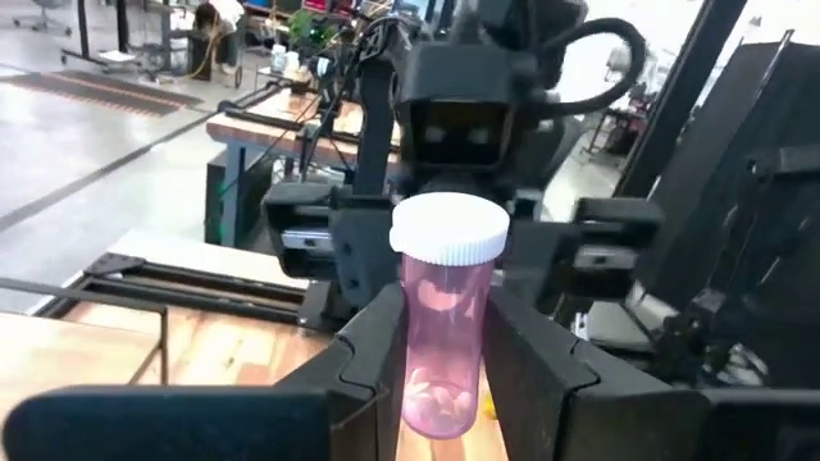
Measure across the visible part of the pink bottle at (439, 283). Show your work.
True size ≈ 6.5 cm
Edge pixels: (414, 429), (455, 194)
Apparent size = √((455 - 414)² + (429 - 194)²) = 239 px
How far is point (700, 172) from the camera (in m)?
2.149
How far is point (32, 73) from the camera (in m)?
4.100
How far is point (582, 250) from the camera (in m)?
0.203
